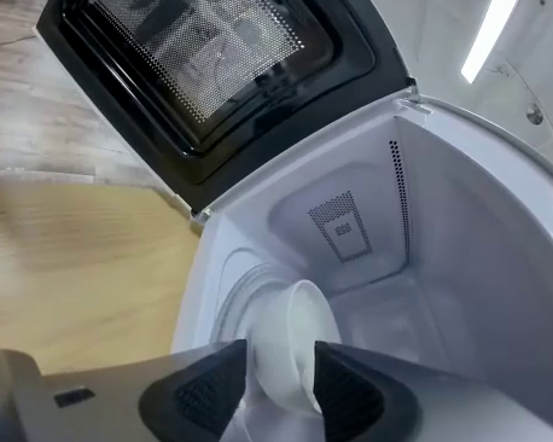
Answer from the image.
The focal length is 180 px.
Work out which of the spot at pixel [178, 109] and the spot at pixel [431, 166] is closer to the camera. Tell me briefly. I'd say the spot at pixel [431, 166].
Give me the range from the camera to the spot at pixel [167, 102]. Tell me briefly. Roughly 14.8 cm from the viewpoint.
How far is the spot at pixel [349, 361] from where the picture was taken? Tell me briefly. It's about 5.9 cm away.
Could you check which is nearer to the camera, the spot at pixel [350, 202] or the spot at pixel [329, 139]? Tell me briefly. The spot at pixel [329, 139] sits closer.
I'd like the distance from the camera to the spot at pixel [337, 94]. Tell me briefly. 13.2 cm or so.
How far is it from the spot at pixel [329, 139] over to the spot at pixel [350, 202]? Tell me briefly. Looks like 9.1 cm.
